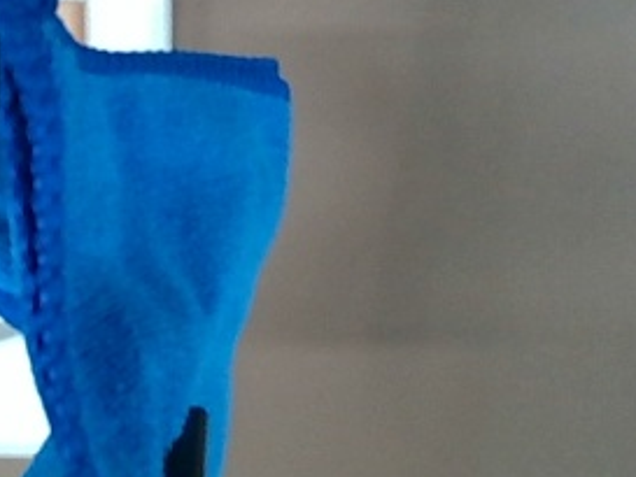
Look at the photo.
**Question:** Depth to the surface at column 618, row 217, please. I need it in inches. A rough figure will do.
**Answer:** Around 18 inches

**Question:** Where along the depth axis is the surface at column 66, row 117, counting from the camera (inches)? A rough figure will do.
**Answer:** Around 5 inches

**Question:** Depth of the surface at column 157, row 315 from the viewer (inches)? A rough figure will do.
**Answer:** Around 6 inches

